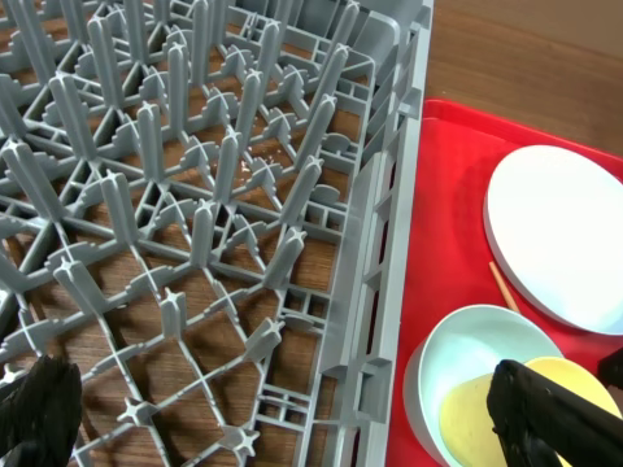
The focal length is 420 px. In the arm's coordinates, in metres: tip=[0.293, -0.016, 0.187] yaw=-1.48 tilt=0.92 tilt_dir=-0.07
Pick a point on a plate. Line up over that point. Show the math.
Plate: at (578, 234)
Where the gripper would land: (221, 416)
Offset right in the picture ≈ 0.325 m
Offset up in the picture ≈ 0.162 m
Picture right, in the arm's axes = (cos(yaw), sin(yaw)) = (cos(-1.48), sin(-1.48)) = (0.091, -0.996)
Picture up, in the arm's axes = (-sin(yaw), cos(yaw)) = (0.996, 0.091)
Move = offset right × picture right + offset up × picture up = 0.325 × (0.091, -0.996) + 0.162 × (0.996, 0.091) = (0.191, -0.309) m
Target = tip + move = (0.293, -0.016) + (0.191, -0.309) = (0.484, -0.325) m
Distance to move = √(0.191² + (-0.309)²) = 0.363 m
Lined up already (within 0.02 m)? 0.363 ≥ 0.02, so no
